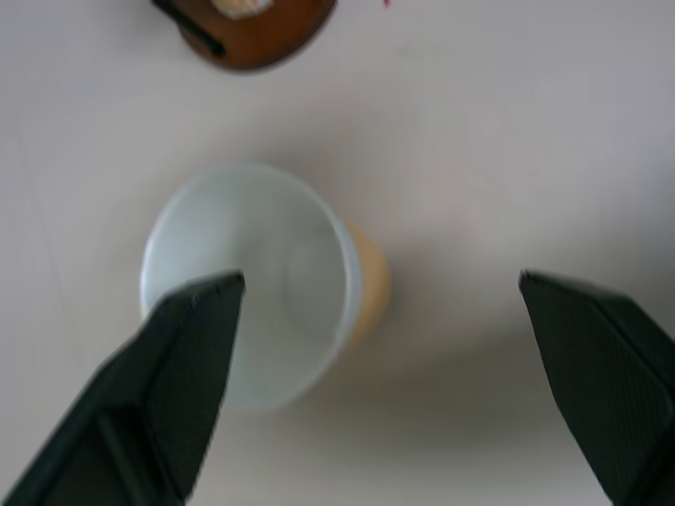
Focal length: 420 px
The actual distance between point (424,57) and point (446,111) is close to 3.0 centimeters.
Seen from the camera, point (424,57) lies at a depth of 19.8 centimeters.
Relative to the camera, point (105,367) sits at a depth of 6.4 centimeters.
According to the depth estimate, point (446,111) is 19.3 centimeters from the camera.
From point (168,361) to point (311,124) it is 17.6 centimeters.
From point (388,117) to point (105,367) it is 17.4 centimeters.
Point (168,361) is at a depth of 6.3 centimeters.
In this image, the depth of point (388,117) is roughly 20.3 centimeters.
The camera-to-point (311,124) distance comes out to 21.7 centimeters.
